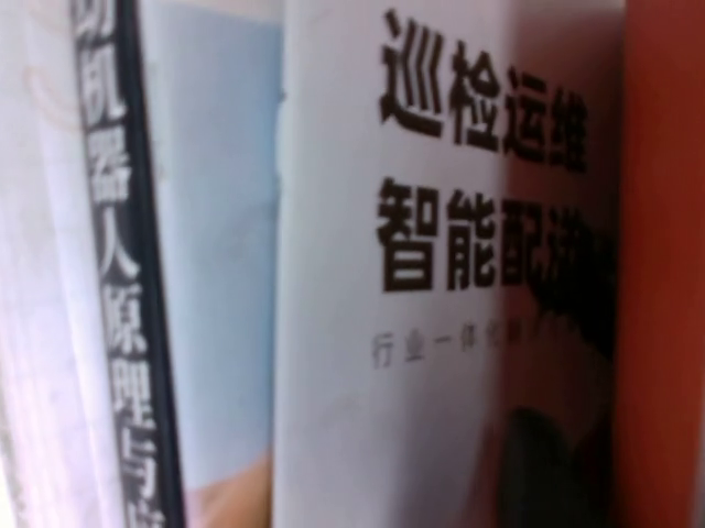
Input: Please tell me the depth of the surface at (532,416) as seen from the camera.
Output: ~4.2 inches.
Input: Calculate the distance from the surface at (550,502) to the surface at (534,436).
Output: ~0.7 inches.
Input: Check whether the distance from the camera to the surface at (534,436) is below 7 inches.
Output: Yes.
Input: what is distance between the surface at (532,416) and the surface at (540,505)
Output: ~1.1 inches.
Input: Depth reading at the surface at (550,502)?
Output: ~3.2 inches.
